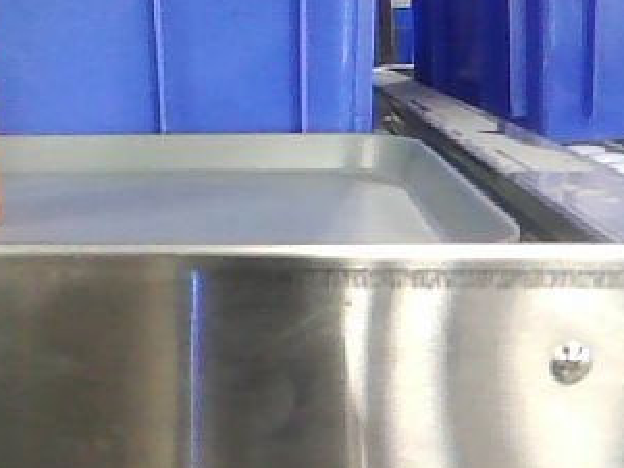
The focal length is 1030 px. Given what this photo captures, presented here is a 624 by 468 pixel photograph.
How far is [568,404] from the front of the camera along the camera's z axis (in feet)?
0.786

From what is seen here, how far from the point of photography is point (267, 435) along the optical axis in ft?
0.783

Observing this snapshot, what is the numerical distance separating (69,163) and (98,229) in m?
0.127

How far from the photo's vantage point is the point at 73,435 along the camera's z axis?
0.238 metres

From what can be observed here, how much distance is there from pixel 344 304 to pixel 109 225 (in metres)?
0.154

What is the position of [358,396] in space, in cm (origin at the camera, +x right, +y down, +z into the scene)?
(1.1, 3.8, 23.8)

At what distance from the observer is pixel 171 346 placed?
0.234m

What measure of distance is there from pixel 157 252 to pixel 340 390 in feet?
0.177

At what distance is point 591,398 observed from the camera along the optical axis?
0.786ft

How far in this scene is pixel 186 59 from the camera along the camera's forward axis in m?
0.484

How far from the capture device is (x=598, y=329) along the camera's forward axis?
234 mm

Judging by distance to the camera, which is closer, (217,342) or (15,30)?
(217,342)

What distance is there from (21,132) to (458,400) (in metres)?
0.316

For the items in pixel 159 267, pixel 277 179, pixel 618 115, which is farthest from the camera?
pixel 618 115

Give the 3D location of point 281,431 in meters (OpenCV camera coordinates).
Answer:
(-0.007, 0.046, 0.238)

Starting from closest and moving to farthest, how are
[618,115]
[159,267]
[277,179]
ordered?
[159,267]
[277,179]
[618,115]

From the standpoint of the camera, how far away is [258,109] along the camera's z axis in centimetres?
49.1

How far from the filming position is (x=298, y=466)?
24.0 cm

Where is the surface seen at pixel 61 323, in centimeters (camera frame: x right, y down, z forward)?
(-5.7, 2.0, 23.1)

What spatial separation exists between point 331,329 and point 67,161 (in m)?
0.271

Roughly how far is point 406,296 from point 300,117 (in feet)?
0.891

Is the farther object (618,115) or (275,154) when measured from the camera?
(618,115)

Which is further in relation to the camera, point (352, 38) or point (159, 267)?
point (352, 38)
